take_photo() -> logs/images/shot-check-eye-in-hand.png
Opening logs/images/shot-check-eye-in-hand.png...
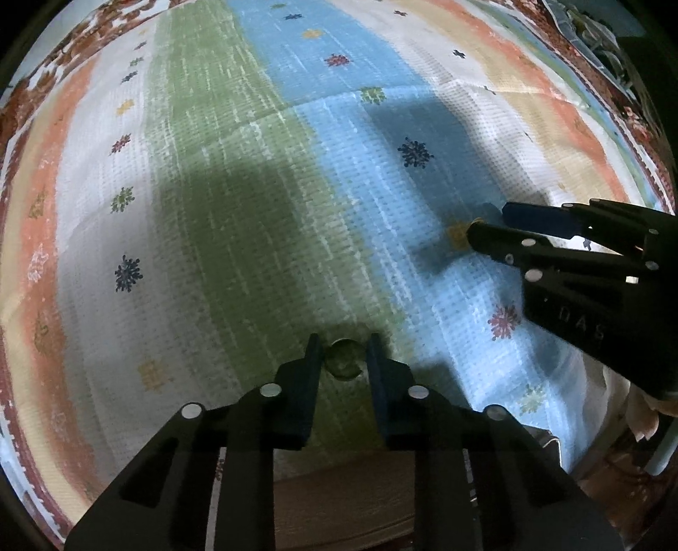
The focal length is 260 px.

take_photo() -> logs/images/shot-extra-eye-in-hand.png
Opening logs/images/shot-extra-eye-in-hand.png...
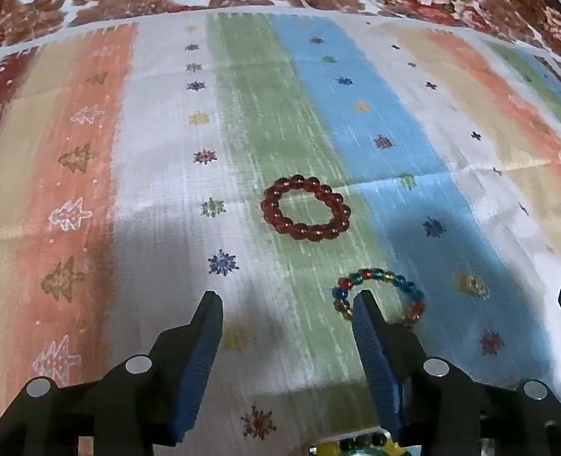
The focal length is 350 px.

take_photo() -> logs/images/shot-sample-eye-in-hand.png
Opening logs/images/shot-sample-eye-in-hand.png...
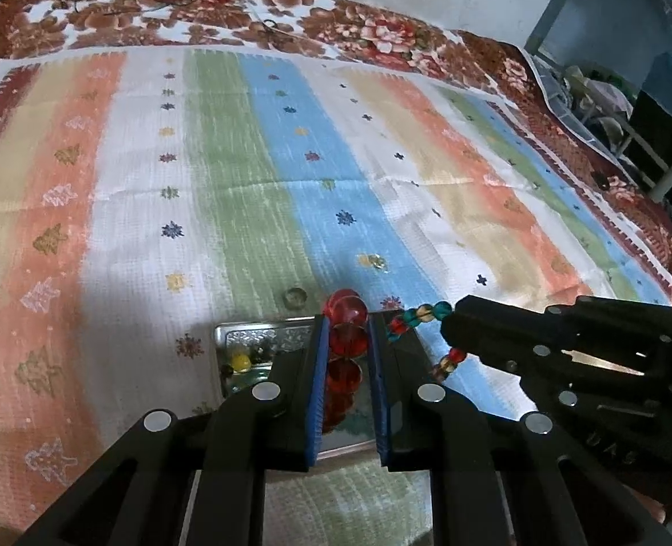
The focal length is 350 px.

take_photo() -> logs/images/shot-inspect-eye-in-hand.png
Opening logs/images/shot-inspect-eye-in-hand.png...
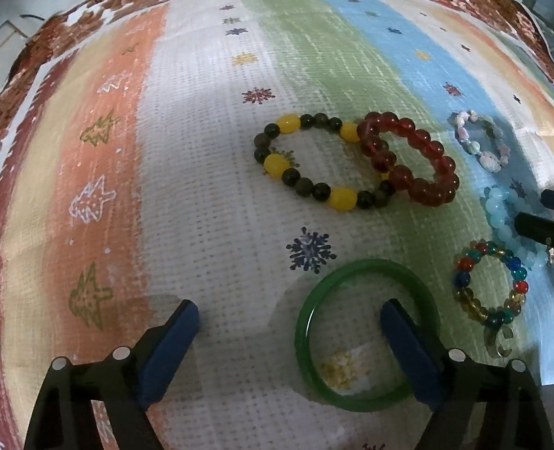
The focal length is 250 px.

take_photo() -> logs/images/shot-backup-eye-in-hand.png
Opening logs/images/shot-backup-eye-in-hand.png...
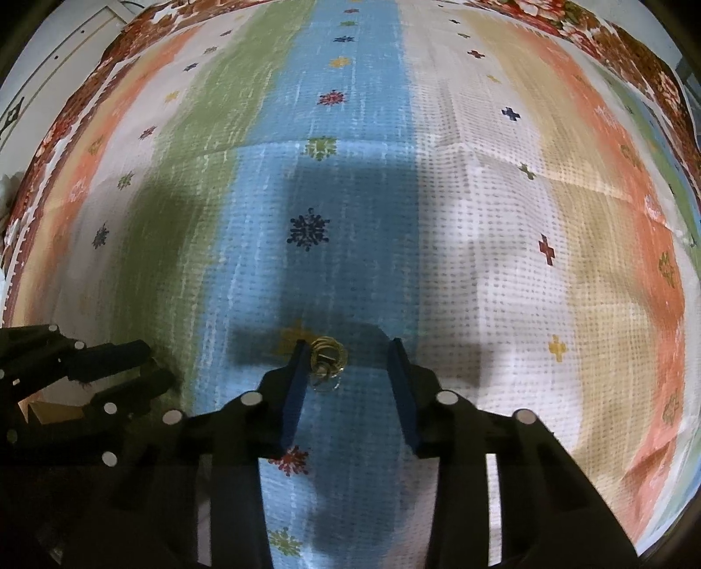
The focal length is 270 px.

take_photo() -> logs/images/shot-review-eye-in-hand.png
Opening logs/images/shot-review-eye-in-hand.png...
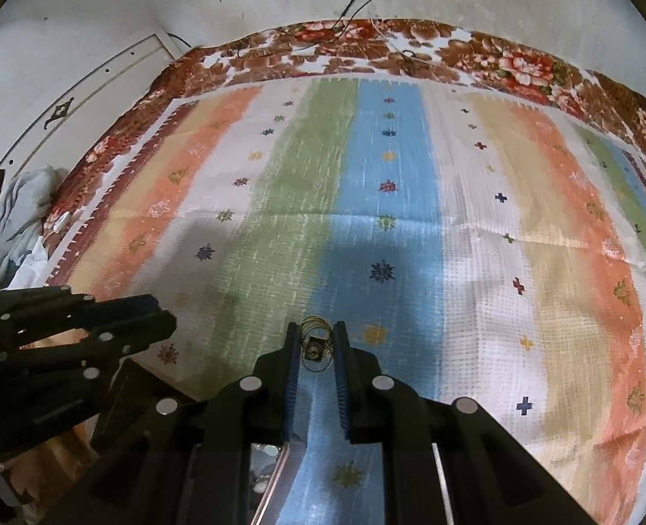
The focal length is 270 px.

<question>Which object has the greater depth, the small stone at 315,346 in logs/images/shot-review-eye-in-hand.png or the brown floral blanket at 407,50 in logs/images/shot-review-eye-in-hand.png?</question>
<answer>the brown floral blanket</answer>
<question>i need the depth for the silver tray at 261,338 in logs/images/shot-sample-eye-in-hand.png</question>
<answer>9.3 inches</answer>
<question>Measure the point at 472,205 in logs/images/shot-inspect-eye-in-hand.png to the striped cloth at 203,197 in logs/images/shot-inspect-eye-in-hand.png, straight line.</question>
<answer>6.6 inches</answer>
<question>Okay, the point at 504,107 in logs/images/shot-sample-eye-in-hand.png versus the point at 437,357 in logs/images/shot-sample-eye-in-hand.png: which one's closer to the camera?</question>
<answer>the point at 437,357 in logs/images/shot-sample-eye-in-hand.png</answer>
